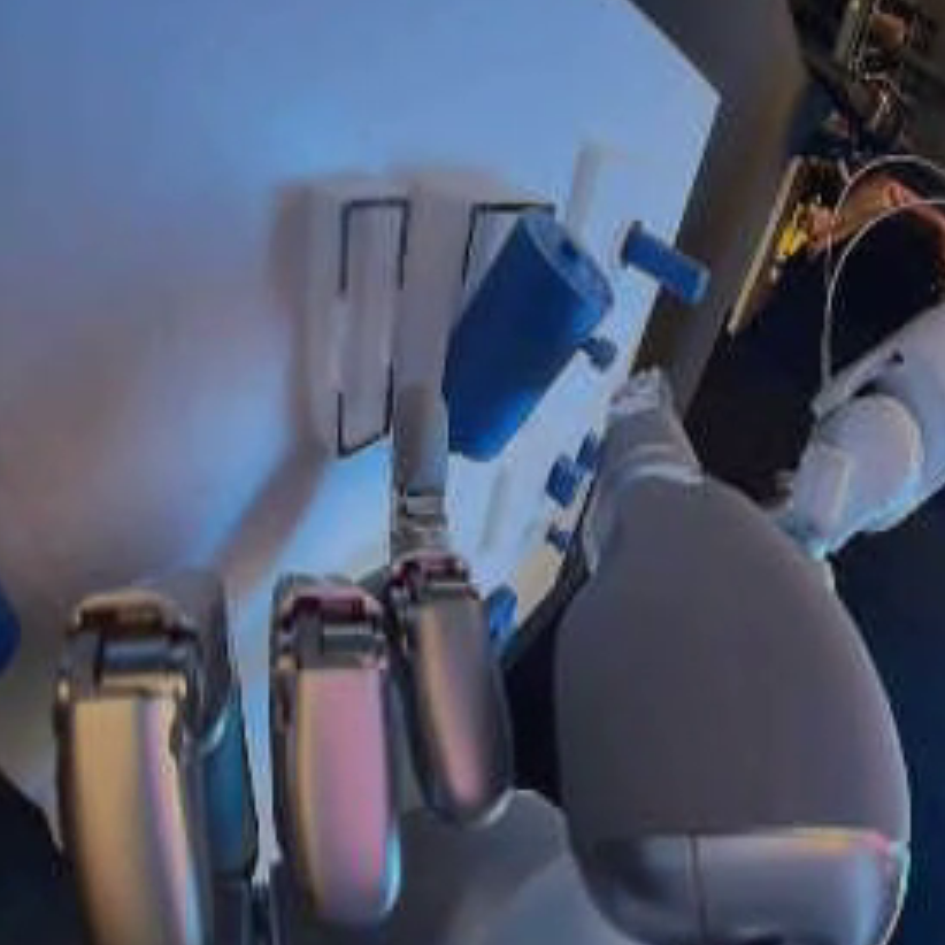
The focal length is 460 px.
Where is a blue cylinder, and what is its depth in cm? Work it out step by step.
Pixel: (543, 298)
Edges: (467, 313), (563, 368)
Apparent size = √((563 − 467)² + (368 − 313)²) = 111 px
Physical size ≈ 2.9 cm
Distance = focal length × physical size / apparent size = 460 × 2.9 / 111 = 12.0 cm
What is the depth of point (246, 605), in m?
0.129
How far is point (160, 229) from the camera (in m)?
0.066
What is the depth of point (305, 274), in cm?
9.8
